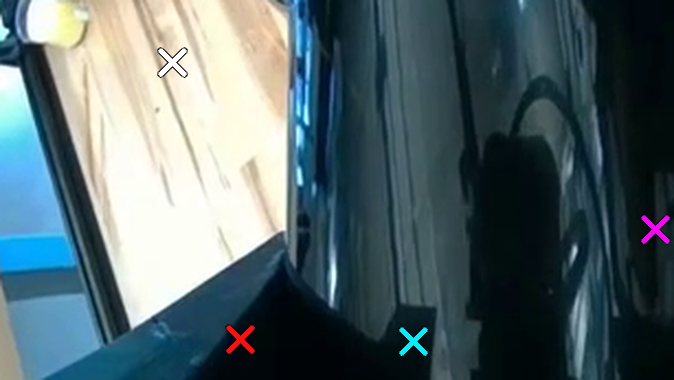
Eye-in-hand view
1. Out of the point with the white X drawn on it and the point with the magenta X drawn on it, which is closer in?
the point with the magenta X drawn on it
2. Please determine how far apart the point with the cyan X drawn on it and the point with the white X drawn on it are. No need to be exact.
582 mm
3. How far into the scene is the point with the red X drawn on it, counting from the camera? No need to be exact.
78 mm
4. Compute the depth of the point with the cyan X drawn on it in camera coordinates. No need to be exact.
74 mm
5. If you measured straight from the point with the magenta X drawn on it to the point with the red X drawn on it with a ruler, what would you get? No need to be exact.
45 mm
